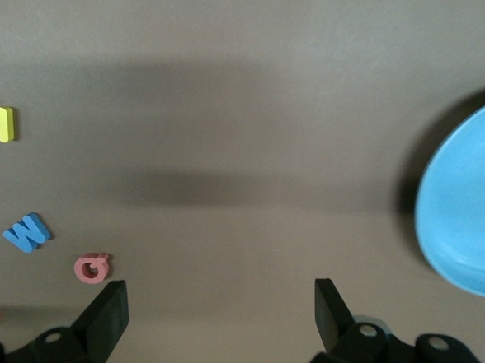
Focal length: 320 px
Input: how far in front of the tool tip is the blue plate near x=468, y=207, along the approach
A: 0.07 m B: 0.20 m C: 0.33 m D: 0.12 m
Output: D
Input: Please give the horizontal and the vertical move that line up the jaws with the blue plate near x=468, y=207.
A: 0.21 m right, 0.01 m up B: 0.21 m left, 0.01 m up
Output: A
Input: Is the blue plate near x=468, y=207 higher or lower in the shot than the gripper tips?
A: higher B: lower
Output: A
